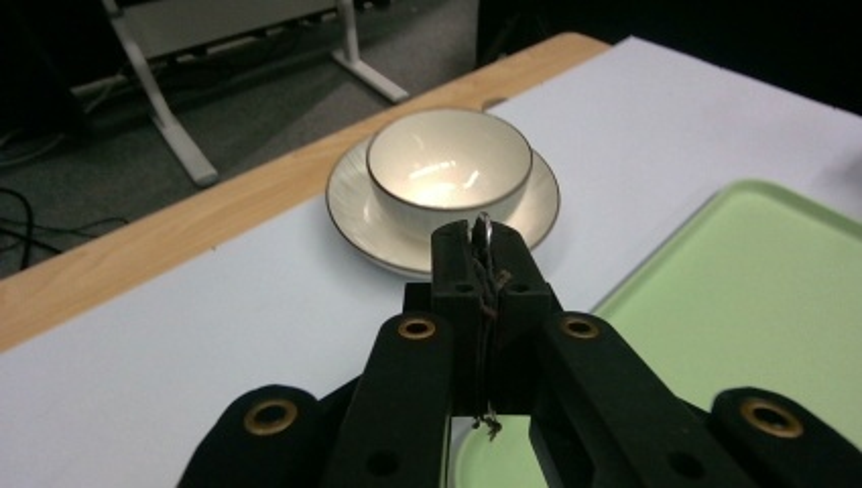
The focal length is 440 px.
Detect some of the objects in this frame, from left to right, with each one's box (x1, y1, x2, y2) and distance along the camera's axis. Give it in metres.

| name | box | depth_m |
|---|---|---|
| white saucer | [325, 138, 559, 277] | 0.352 |
| white bowl | [366, 108, 533, 240] | 0.349 |
| light green tray | [455, 181, 862, 488] | 0.318 |

